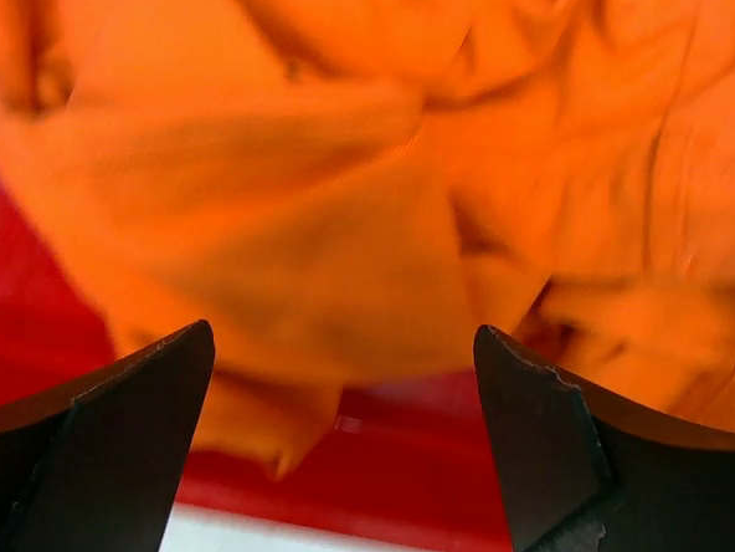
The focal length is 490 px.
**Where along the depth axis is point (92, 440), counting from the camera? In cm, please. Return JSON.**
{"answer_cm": 8.3}

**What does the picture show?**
A crumpled orange cloth lies on a red surface, with two dark gripper fingers reaching in from the bottom corners.

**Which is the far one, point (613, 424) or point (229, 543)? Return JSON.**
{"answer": "point (229, 543)"}

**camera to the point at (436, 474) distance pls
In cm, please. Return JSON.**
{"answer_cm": 22.9}

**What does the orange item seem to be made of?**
Soft woven fabric.

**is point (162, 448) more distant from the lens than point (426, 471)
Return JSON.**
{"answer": false}

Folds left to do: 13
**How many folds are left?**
There are 13 folds left to do.

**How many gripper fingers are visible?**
There are two gripper fingers.

